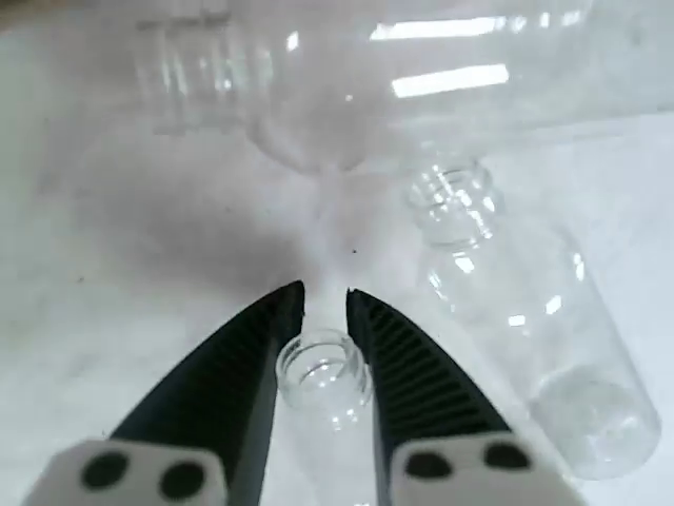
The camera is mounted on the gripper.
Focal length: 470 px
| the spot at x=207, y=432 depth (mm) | 87 |
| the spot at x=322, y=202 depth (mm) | 143 |
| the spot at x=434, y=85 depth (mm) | 137 |
